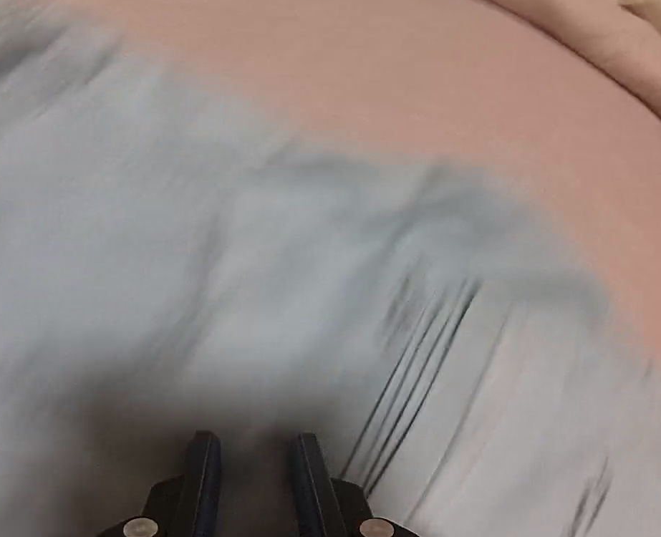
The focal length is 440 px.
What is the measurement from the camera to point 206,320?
0.424ft

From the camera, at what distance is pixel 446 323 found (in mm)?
148

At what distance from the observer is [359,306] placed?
14.5 cm

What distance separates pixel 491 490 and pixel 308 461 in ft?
0.219

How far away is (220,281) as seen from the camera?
0.136 meters

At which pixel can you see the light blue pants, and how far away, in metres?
(40, 245), 0.127 metres

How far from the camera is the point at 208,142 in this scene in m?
0.163

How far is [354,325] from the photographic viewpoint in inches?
5.55

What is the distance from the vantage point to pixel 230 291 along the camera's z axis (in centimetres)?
13.5

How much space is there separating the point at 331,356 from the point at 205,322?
0.132 feet

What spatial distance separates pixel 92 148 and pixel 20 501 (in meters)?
0.130

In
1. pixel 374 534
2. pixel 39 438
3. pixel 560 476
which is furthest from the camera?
pixel 560 476

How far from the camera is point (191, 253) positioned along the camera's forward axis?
5.47 inches

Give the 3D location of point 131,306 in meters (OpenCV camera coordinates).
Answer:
(-0.060, 0.011, 0.125)

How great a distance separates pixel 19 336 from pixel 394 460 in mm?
122

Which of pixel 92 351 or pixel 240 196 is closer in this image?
pixel 92 351

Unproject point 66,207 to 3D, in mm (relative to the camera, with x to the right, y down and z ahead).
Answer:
(-91, -24, 136)

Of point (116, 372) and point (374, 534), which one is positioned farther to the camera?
point (116, 372)
